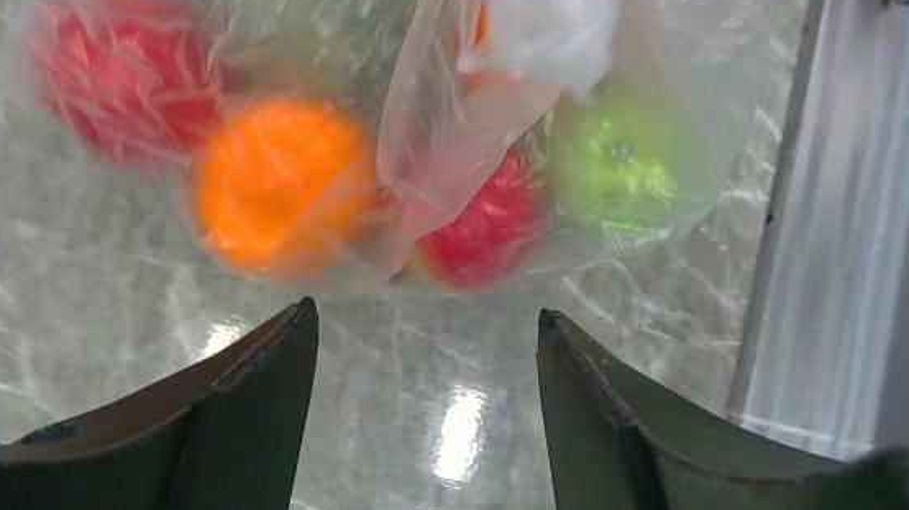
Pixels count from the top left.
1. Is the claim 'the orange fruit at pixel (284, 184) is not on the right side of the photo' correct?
yes
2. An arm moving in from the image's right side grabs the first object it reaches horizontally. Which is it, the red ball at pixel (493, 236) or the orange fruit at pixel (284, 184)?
the red ball
